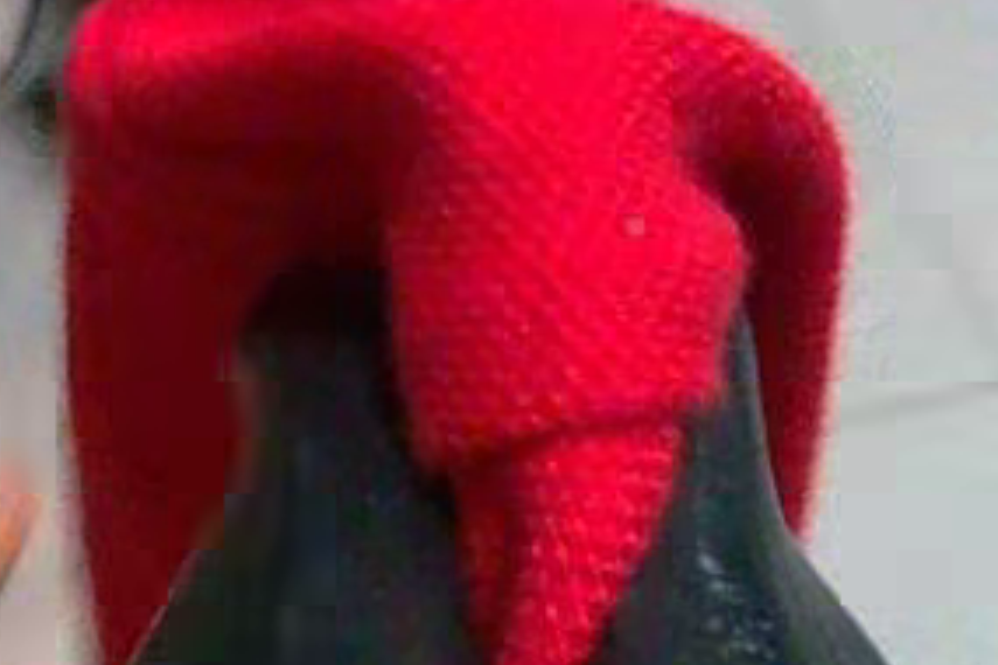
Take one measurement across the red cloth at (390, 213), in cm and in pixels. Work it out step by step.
Actual size: about 5.0 cm
Endpoints: (75, 213), (842, 213)
Apparent size = 842 - 75 = 767 px
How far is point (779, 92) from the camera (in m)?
0.079
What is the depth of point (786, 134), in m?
0.079
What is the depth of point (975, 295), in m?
0.914
